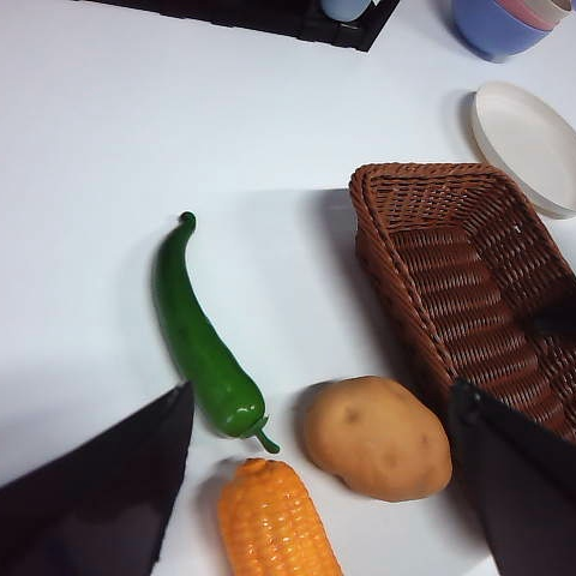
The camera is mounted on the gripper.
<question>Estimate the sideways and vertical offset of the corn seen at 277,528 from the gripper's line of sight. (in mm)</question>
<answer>21 mm left and 129 mm down</answer>
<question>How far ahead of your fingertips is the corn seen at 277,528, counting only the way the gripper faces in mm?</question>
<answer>92 mm</answer>
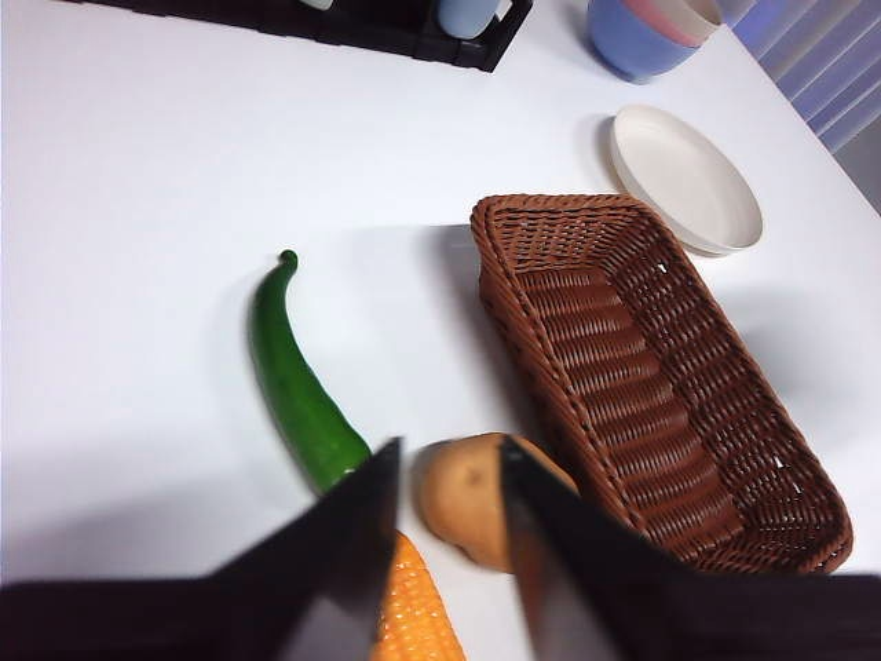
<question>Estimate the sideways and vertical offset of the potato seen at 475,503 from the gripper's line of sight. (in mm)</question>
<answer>12 mm right and 115 mm down</answer>
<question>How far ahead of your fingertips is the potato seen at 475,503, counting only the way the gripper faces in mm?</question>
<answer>144 mm</answer>
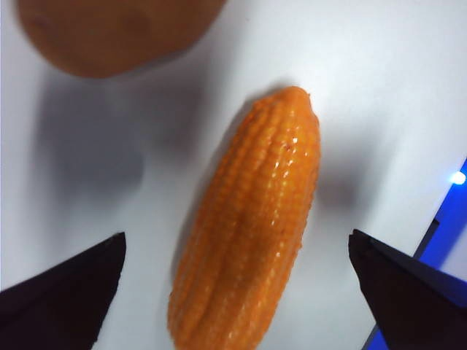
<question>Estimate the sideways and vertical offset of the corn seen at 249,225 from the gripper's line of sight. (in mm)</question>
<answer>4 mm right and 1 mm up</answer>
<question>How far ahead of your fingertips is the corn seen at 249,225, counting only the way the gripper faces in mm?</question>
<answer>11 mm</answer>
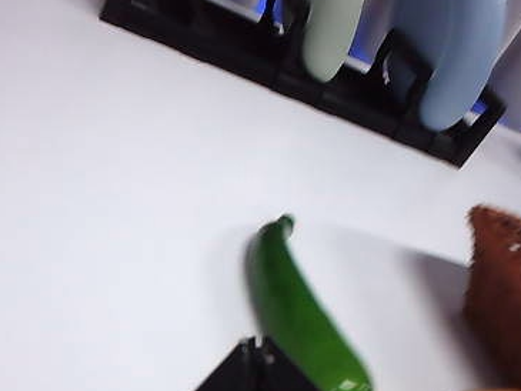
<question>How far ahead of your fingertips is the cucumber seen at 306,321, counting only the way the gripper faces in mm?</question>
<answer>151 mm</answer>
